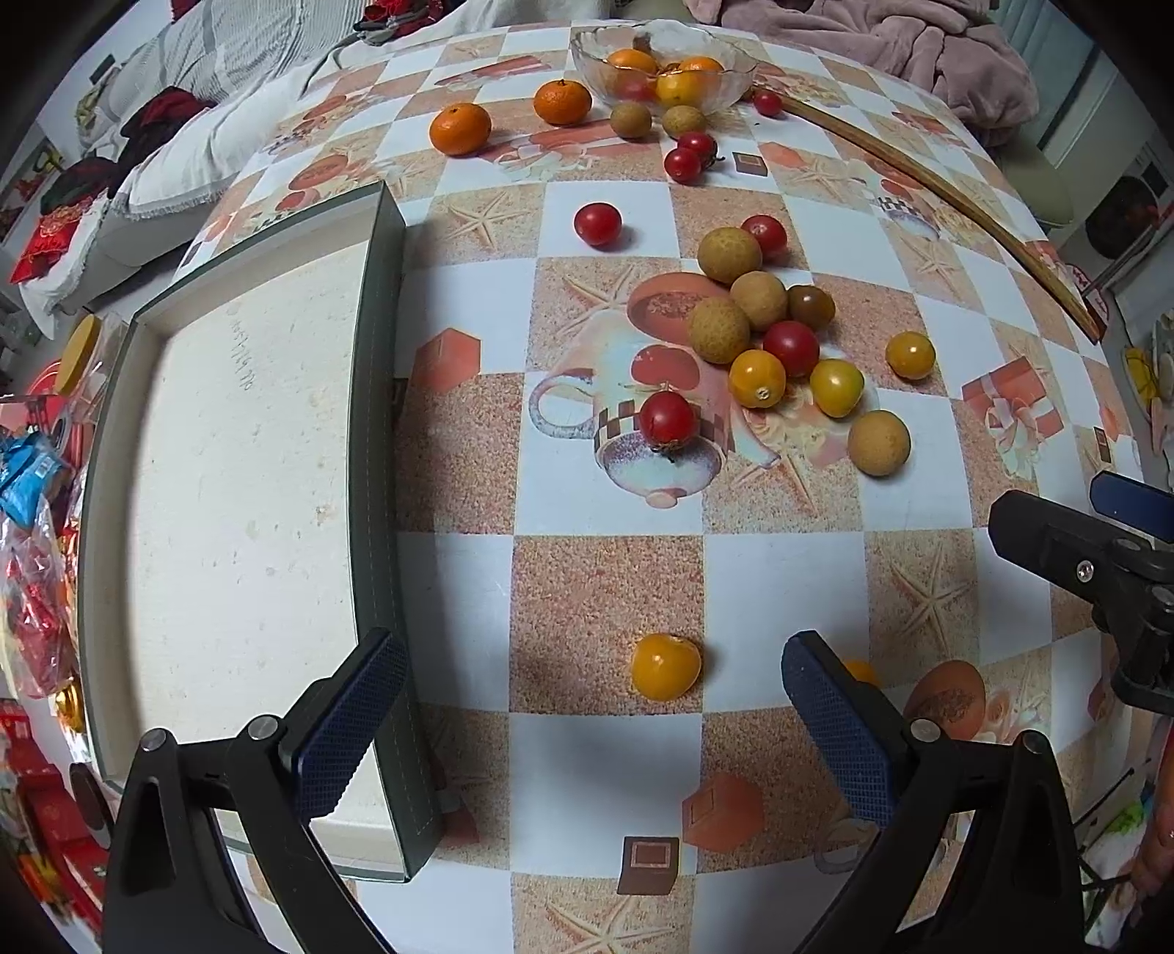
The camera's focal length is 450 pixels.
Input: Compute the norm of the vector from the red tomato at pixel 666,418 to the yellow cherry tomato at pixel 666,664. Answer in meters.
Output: Roughly 0.079m in a straight line.
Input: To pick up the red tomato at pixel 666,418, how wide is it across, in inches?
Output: The red tomato at pixel 666,418: about 0.8in.
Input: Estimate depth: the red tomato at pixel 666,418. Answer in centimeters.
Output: 14.7cm from the camera.
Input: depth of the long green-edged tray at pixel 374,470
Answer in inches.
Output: Estimated at 5.7in.
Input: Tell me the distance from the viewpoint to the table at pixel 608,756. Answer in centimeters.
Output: About 13.6cm from the camera.
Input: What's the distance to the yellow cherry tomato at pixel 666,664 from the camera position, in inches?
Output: Its depth is about 5.1in.
